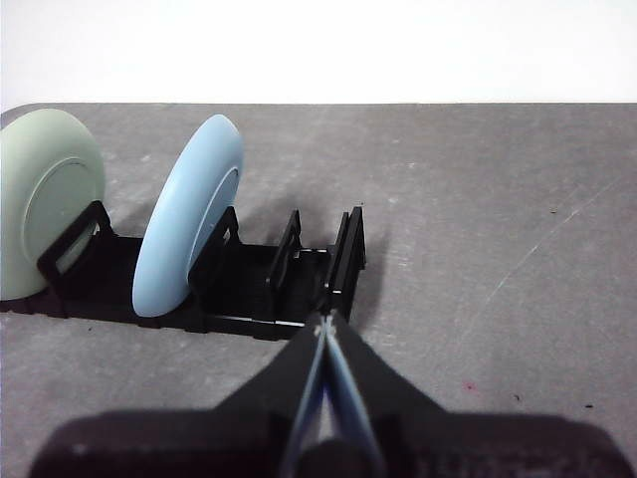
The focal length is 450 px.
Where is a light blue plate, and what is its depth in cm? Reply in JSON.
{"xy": [200, 188], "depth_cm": 34.6}
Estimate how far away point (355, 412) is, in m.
0.084
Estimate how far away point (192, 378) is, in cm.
40.8
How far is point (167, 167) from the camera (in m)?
0.695
